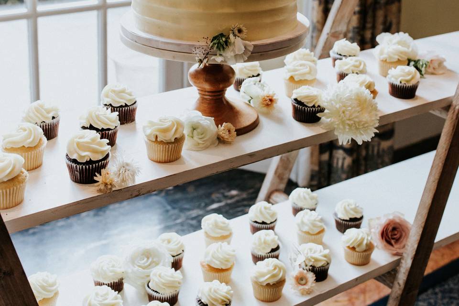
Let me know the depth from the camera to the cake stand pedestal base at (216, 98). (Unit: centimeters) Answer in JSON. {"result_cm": 148.2}
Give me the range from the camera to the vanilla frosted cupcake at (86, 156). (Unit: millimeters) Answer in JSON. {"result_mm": 1297}
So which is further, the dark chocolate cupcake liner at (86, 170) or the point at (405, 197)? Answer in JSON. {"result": "point at (405, 197)"}
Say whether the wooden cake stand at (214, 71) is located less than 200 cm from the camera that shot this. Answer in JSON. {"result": true}
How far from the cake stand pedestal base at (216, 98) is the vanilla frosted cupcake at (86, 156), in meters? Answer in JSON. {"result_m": 0.283}
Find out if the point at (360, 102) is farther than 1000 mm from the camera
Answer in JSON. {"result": true}
